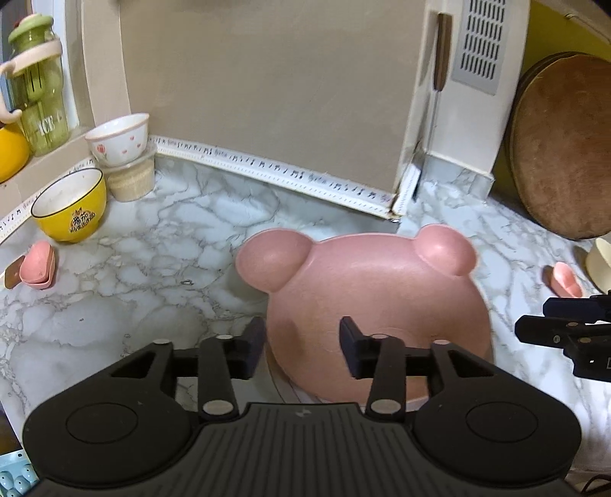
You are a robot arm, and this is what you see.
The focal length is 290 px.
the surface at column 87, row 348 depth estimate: 22 centimeters
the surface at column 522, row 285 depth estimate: 31 centimeters
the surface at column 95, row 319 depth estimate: 24 centimeters
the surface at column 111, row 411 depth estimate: 5 centimeters
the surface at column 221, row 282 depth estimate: 29 centimeters
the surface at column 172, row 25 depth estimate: 27 centimeters
